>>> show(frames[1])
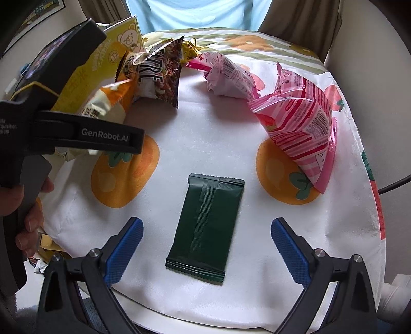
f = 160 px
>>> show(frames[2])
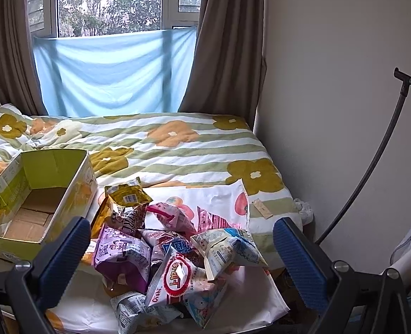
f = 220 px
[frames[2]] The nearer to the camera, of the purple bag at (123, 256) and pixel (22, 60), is the purple bag at (123, 256).
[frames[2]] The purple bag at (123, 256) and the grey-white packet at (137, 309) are 3.6 in apart.
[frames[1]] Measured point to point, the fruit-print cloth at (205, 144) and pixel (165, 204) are 3.0 in apart.
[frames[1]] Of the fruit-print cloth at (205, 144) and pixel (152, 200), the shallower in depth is pixel (152, 200).
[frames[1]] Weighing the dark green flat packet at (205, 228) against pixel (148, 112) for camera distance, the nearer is the dark green flat packet at (205, 228).
